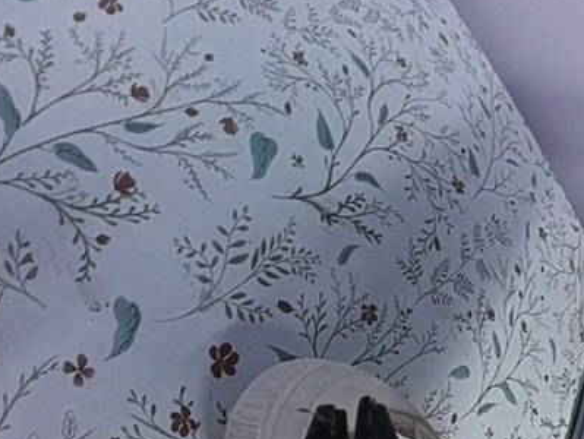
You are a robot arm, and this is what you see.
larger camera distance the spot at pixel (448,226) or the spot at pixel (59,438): spot at pixel (448,226)
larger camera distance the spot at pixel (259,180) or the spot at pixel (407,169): spot at pixel (407,169)
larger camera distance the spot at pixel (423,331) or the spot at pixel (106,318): spot at pixel (423,331)
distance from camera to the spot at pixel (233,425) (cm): 19
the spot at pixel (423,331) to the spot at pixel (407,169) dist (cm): 13
